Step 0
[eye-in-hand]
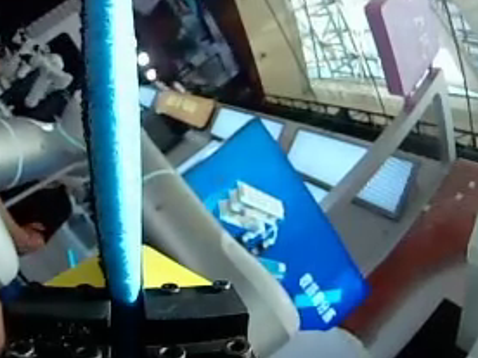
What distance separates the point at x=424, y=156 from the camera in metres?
3.13 m
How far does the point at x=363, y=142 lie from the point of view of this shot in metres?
3.62 m
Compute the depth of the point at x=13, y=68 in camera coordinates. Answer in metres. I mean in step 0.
2.88 m
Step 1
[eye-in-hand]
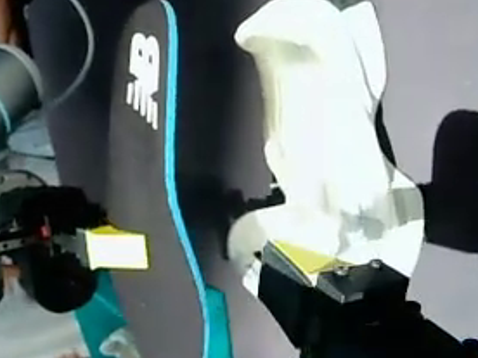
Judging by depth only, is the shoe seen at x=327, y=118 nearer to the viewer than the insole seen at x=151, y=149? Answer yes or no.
no
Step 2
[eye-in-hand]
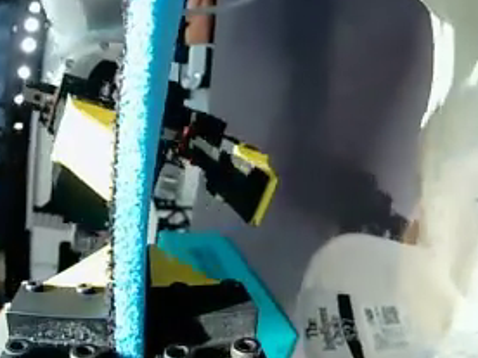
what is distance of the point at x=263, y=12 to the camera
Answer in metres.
0.63 m
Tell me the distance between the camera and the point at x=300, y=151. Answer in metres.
0.51 m
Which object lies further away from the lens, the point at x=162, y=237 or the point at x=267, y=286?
the point at x=162, y=237
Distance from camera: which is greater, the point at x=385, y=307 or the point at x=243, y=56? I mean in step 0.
the point at x=243, y=56
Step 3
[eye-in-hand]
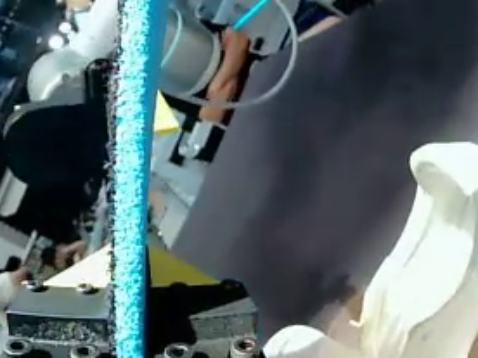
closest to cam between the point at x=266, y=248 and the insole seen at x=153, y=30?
the insole seen at x=153, y=30
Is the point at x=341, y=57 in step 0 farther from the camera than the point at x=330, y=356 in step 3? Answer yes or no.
yes
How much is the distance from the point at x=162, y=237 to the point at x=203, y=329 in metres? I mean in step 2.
0.64 m
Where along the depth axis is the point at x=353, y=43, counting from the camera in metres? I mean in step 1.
0.26 m
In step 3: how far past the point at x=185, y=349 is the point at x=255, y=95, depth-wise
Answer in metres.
0.88 m
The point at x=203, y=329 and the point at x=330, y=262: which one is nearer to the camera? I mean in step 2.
the point at x=203, y=329
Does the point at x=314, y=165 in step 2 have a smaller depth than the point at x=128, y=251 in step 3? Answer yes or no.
no
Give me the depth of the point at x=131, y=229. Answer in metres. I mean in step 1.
0.23 m
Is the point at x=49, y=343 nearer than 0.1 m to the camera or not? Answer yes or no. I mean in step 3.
yes
